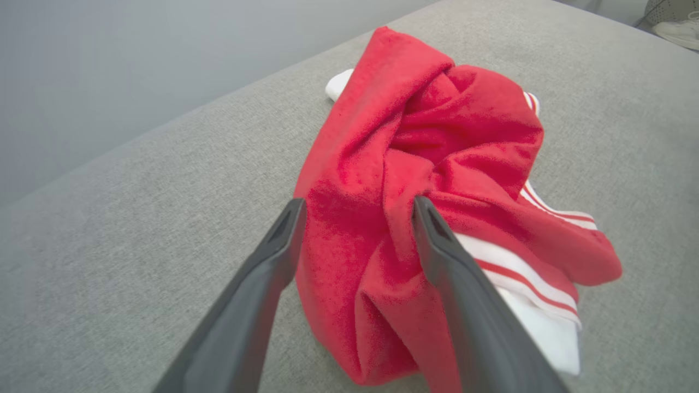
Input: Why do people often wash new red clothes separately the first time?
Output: The red dye can run and stain other clothes in the wash.
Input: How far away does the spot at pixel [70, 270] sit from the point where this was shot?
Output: 6.1 inches
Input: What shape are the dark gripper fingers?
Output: They are long and narrow, tapering toward their tips.
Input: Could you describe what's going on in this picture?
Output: A crumpled bright red cloth with some white, red-striped fabric lies on a plain grey surface. Two dark gripper fingers reach in from the bottom of the view, over the cloth. Part of what looks like a shoe shows in the top right corner.
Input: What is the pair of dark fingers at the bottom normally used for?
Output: Gripping and picking things up
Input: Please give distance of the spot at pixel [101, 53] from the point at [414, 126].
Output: 16.4 inches
